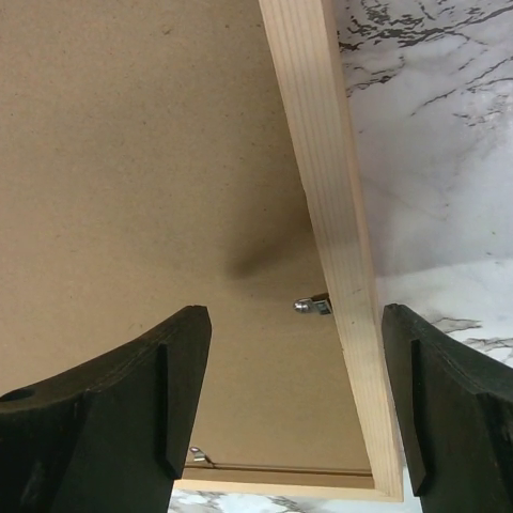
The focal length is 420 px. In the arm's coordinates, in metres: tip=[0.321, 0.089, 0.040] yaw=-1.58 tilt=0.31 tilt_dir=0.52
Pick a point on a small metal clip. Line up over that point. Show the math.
Small metal clip: at (317, 304)
Where the gripper would land: (304, 280)
Error right in the picture ~ 0.005 m
Error up in the picture ~ -0.011 m
Picture right, in the arm's axes = (cos(yaw), sin(yaw)) = (cos(-1.58), sin(-1.58)) = (-0.009, -1.000)
Picture up, in the arm's axes = (-sin(yaw), cos(yaw)) = (1.000, -0.009)
Move = error right * picture right + error up * picture up = 0.005 * (-0.009, -1.000) + (-0.011) * (1.000, -0.009) = (-0.011, -0.005) m
Target = tip + move = (0.321, 0.089) + (-0.011, -0.005) = (0.310, 0.084) m
Distance to move = sqrt((-0.011)**2 + (-0.005)**2) = 0.012 m
Lined up to begin with (within 0.02 m)? 0.012 < 0.02, so yes
